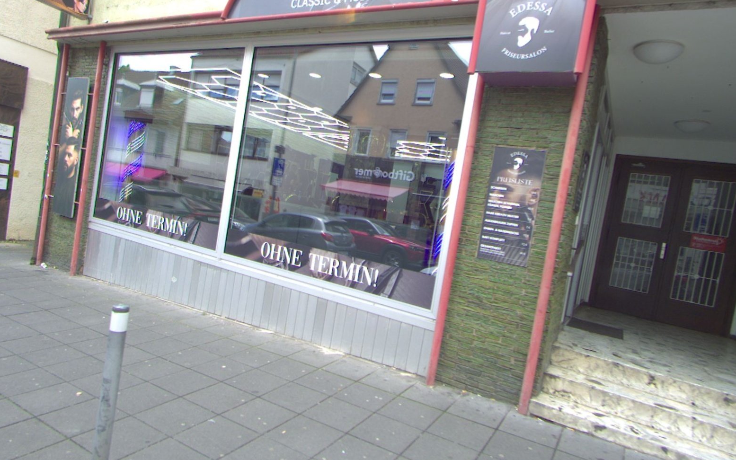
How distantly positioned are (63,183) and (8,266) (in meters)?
1.58

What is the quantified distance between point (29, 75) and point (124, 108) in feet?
14.9

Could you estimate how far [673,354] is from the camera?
4.91 meters

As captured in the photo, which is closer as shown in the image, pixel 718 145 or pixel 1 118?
pixel 718 145

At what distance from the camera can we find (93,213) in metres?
7.01

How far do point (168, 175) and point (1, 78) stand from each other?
23.2m

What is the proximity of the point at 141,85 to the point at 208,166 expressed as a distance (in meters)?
2.81

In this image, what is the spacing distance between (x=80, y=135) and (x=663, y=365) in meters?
8.00

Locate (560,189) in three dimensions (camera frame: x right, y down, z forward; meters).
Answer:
(1.54, -0.31, 3.82)

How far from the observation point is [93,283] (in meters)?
6.60

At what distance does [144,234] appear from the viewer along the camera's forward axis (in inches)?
251

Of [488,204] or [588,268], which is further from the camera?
[588,268]

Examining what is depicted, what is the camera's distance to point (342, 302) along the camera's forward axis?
476cm

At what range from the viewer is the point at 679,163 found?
7128 mm

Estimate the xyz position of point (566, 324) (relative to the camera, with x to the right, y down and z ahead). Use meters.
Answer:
(2.10, 0.97, 5.04)

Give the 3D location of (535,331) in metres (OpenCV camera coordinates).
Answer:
(1.35, 0.79, 3.85)

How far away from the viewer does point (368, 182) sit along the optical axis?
985cm

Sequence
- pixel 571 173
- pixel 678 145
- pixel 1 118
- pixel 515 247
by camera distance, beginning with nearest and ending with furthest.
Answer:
pixel 571 173 < pixel 515 247 < pixel 678 145 < pixel 1 118

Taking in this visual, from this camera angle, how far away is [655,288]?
722cm

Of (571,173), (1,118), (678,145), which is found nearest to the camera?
(571,173)

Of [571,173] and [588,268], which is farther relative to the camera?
[588,268]

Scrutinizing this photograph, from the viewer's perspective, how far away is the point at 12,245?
9.49m

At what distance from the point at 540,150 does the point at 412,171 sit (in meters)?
10.4
